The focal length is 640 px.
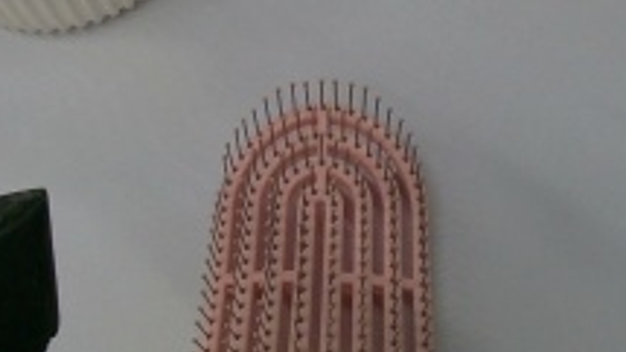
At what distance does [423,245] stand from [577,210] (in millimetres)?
55

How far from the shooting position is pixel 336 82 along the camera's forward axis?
0.24m

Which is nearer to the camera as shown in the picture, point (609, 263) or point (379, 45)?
point (609, 263)

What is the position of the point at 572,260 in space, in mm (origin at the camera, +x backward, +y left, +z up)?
(-209, -85, -28)

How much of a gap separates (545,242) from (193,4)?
0.17 meters

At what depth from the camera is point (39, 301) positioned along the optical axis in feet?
0.27

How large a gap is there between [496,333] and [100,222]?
0.14m

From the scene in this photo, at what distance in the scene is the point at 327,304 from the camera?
0.20 metres

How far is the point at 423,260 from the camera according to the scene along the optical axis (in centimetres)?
20.6

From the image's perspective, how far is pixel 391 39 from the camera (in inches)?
10.02

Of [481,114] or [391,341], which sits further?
[481,114]

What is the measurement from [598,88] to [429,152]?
69 millimetres

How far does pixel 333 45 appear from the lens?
0.836ft

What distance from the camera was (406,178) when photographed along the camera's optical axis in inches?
8.51

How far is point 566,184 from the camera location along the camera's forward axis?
0.22 m

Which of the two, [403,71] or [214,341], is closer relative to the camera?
[214,341]

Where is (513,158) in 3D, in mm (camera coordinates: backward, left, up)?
(-227, -71, 6)

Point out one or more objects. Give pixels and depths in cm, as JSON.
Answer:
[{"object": "pink hairbrush", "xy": [318, 286], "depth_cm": 20.3}]
